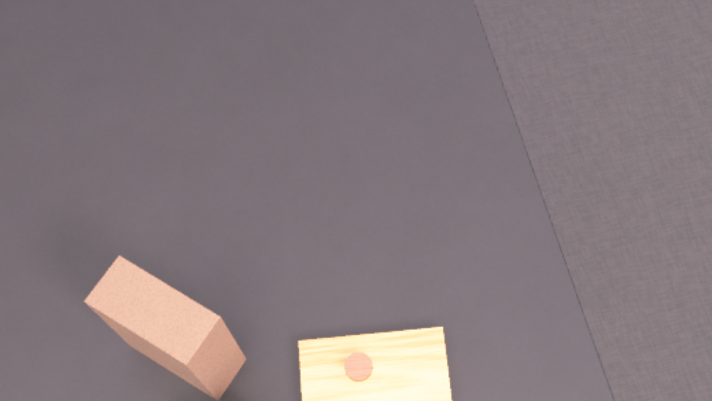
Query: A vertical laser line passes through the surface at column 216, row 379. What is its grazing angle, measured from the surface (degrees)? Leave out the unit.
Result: 0
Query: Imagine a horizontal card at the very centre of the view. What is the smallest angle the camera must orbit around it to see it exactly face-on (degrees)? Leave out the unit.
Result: 24
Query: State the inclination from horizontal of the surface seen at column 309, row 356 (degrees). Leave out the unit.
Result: 0
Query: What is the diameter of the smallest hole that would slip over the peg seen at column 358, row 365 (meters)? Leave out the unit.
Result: 0.025
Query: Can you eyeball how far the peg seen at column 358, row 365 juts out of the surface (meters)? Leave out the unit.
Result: 0.009
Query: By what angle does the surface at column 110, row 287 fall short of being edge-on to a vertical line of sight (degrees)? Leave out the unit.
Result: 90
